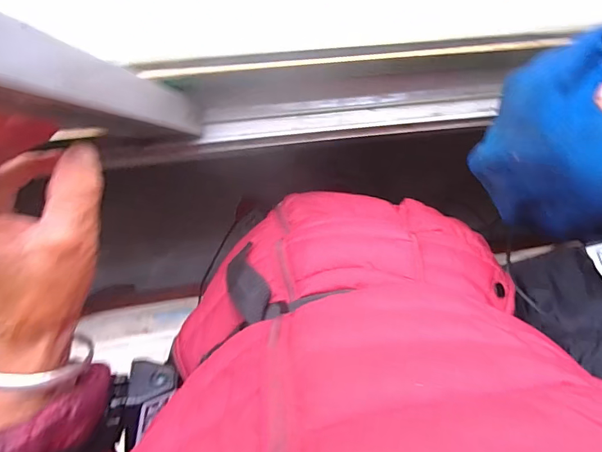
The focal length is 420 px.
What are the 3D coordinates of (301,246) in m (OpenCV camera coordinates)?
(0.003, 0.016, 0.399)

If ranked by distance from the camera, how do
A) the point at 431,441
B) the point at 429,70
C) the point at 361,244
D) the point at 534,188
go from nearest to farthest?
the point at 431,441
the point at 534,188
the point at 361,244
the point at 429,70

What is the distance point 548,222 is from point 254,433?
0.317m

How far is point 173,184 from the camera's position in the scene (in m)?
1.279

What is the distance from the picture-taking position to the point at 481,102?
1.413ft

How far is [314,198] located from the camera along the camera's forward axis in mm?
518

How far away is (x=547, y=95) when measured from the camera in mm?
289

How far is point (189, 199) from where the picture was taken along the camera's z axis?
1.320 m

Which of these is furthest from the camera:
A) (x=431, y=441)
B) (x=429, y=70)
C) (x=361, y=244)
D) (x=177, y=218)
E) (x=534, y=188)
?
(x=177, y=218)

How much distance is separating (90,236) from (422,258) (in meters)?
0.265

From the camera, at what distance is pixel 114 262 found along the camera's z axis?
1.258 meters

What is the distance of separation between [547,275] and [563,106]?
0.483 metres

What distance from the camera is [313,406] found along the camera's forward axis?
0.189 m

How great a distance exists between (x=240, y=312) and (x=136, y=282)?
1.046 metres

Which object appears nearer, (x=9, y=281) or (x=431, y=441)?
(x=431, y=441)

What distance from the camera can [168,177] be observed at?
1260 millimetres

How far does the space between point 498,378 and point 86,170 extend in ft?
0.808

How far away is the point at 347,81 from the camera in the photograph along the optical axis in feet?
2.180

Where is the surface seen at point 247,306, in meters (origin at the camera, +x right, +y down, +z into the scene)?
(-0.039, 0.061, 0.355)

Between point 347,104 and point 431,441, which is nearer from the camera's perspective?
point 431,441

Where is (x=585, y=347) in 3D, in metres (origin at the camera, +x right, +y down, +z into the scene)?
(0.416, 0.176, 0.577)

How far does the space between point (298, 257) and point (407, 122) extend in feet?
0.628

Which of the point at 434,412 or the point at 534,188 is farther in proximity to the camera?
the point at 534,188
